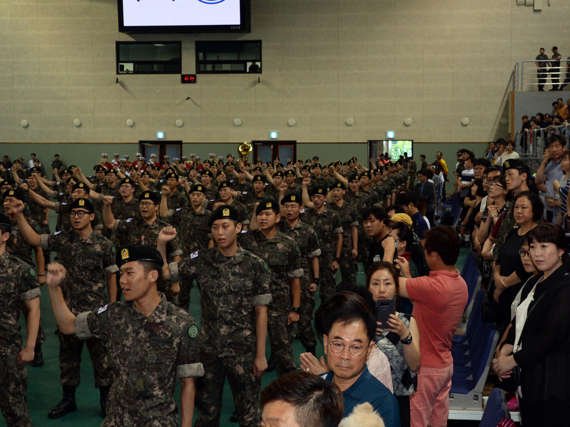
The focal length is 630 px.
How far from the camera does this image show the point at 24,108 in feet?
82.5

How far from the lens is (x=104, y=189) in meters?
13.5

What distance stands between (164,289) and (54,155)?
18.5 m

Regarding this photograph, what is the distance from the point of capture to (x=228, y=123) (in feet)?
79.5

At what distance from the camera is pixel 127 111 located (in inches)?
968

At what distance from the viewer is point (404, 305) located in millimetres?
4851

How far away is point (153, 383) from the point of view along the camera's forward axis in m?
3.59

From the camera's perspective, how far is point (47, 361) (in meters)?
7.34

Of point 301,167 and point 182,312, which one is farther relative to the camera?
point 301,167

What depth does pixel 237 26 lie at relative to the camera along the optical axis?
22426 mm

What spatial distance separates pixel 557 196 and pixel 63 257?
6.28 m

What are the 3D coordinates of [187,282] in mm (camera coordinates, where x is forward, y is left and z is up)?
(8361, 1284, -913)

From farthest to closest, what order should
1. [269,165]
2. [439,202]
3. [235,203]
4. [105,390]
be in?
[269,165]
[439,202]
[235,203]
[105,390]

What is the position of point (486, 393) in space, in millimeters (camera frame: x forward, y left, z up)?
(5134, -1680, -1500)

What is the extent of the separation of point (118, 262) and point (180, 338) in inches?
22.4

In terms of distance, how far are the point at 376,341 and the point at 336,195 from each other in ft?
25.5

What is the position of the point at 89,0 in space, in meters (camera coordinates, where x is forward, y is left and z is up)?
(24.15, 7.41, 8.11)

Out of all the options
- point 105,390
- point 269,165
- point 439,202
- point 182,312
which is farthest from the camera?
point 269,165

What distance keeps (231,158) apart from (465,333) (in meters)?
13.0

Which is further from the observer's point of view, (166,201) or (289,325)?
(166,201)

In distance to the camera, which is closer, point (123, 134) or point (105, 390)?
point (105, 390)

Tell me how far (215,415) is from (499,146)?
1486 cm

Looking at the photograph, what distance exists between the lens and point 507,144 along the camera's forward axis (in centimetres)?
1421
